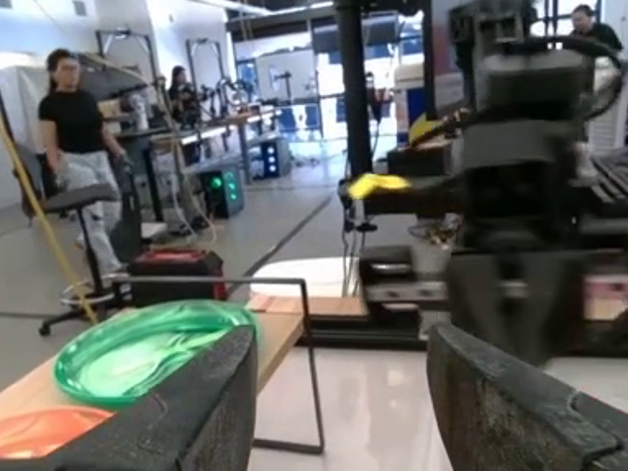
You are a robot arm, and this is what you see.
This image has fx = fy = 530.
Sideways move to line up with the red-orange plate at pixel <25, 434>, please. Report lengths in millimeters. Left: 179 millimeters
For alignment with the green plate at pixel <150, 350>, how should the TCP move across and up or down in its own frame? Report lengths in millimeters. Left: 128 millimeters, then down: 151 millimeters
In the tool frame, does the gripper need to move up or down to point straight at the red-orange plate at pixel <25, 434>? Down
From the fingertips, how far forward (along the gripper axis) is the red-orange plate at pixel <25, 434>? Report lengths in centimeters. 17.4 centimeters
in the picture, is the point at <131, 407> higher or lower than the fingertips Lower
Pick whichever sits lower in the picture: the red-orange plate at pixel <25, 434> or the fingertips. The red-orange plate at pixel <25, 434>
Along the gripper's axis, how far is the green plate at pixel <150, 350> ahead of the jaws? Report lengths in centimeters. 27.3 centimeters
